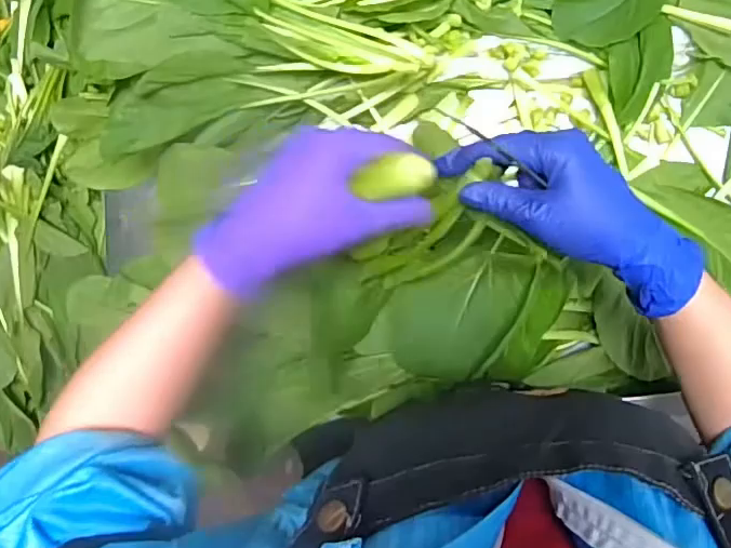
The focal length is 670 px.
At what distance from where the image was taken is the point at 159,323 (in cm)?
35.2

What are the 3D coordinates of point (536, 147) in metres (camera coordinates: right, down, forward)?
(0.099, -0.069, 0.367)

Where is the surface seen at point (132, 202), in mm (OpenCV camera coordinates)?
(-223, -67, 611)

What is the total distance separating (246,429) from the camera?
56.3cm

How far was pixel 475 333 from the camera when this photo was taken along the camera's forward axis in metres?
0.497

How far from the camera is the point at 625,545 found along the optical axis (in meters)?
0.222

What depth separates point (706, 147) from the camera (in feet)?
1.765

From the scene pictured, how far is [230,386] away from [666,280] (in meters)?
0.370

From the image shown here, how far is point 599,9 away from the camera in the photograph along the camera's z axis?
20.05 inches

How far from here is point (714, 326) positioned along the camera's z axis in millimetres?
366

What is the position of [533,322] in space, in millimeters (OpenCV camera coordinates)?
(130, 38, 502)

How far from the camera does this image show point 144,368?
0.351m

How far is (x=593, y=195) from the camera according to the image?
1.174 feet
